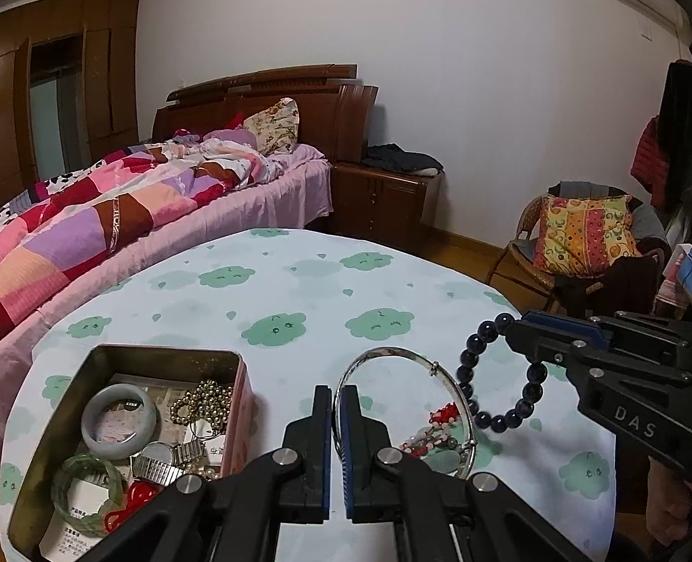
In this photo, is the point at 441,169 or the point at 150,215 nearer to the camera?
the point at 150,215

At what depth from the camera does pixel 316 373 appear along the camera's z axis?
0.26 m

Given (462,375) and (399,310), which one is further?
(399,310)

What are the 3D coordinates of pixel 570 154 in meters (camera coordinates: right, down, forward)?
(1.282, -0.762, 1.325)

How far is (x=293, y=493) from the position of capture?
6.3 centimetres

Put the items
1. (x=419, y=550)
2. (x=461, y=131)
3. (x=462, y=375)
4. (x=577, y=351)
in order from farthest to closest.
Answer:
(x=461, y=131) → (x=462, y=375) → (x=577, y=351) → (x=419, y=550)

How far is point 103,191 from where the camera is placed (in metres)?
0.86

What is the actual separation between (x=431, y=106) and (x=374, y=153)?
0.46 metres

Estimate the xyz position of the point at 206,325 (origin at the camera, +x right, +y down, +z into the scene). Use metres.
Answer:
(-0.146, 0.044, 0.299)

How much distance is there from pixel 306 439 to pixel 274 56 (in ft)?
7.80

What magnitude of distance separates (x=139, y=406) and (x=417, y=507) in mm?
250

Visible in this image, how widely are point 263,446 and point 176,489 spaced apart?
0.16m

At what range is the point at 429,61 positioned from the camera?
1415 mm

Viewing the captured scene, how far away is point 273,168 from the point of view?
1.34m

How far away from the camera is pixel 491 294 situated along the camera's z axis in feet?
1.20

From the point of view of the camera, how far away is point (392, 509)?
0.06 m

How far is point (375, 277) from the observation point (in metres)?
0.38

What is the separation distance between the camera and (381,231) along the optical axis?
1.65 m

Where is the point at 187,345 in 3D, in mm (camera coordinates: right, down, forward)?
(-156, 61, 272)

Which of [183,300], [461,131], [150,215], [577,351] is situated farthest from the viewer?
[461,131]

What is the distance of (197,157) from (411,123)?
1195 millimetres

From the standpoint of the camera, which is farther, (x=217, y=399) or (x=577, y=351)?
(x=217, y=399)

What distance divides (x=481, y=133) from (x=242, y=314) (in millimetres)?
1735
